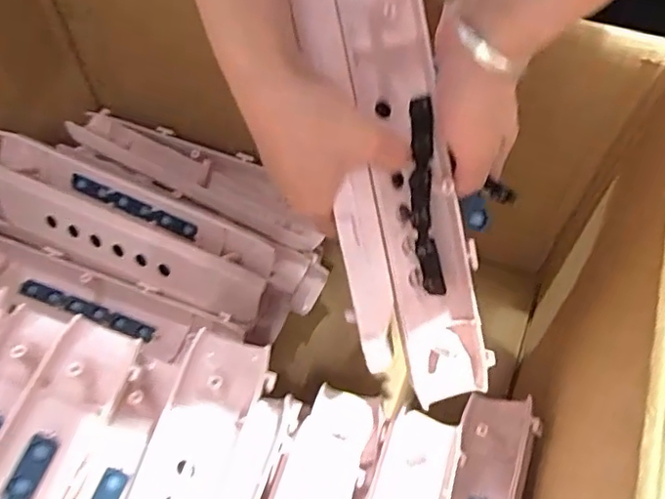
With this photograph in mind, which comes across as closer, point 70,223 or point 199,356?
point 199,356

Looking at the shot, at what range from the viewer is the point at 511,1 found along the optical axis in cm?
30.4

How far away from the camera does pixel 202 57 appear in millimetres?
752

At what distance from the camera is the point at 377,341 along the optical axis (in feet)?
1.209

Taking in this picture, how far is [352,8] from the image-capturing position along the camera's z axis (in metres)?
0.376

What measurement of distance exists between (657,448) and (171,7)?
25.98 inches

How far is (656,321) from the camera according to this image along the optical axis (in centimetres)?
29.7

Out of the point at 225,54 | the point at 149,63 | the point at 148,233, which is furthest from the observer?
the point at 149,63

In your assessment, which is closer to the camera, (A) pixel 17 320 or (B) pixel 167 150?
(A) pixel 17 320

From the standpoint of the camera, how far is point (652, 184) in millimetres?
369

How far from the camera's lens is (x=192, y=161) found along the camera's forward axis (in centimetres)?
60.7

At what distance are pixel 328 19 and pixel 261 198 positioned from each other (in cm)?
30.5

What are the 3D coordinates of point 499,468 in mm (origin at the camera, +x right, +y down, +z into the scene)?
(116, 153, 398)

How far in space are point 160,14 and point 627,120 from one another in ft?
1.658

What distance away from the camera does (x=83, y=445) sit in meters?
0.355

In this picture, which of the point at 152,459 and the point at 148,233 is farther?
the point at 148,233

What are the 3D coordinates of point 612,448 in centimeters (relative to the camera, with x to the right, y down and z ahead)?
(14.2, 10.1, 29.1)

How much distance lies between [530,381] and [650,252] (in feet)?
0.616

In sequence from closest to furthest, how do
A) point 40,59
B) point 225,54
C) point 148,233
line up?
point 225,54 < point 148,233 < point 40,59

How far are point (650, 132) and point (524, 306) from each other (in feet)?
0.774

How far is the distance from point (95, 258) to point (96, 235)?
0.79 inches

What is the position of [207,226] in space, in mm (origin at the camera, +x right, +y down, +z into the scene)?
(-110, -19, 514)

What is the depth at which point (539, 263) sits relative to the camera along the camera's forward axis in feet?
1.935
